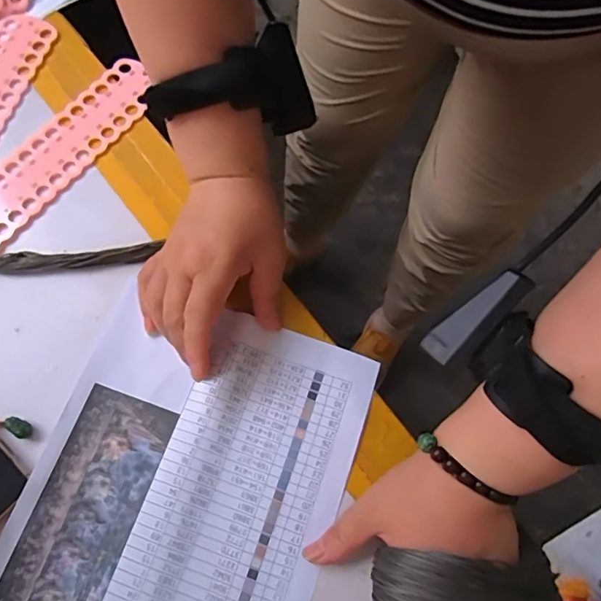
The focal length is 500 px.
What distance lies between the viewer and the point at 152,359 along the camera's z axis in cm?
36.8

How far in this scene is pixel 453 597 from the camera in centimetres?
26.4

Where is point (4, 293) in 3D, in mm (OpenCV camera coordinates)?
(-233, -5, 375)

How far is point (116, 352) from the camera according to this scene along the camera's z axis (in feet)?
1.200

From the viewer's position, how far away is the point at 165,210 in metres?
0.423

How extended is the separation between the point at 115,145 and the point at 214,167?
0.142 meters

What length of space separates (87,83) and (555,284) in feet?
3.408

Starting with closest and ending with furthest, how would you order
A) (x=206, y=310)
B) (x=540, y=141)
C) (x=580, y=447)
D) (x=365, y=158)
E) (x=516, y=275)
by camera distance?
(x=580, y=447), (x=516, y=275), (x=206, y=310), (x=540, y=141), (x=365, y=158)

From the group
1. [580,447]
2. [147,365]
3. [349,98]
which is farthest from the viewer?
[349,98]

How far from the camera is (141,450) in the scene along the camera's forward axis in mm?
340

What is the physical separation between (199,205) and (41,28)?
29.3 cm

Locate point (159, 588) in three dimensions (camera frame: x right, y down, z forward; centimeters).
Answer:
(-9.3, 18.9, 30.2)

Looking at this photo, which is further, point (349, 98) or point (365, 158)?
point (365, 158)

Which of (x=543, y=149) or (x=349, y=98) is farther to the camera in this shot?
(x=349, y=98)

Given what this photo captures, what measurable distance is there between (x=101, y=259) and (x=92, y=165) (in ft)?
0.319

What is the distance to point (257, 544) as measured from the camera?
32.3cm

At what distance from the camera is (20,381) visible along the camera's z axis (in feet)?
1.161

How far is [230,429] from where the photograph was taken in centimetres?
35.2

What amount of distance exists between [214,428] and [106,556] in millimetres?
113

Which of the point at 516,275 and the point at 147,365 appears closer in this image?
the point at 516,275

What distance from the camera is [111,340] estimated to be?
1.208ft

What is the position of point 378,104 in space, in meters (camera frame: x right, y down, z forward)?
(0.089, -0.229, 0.640)

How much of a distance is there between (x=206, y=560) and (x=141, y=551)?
45mm
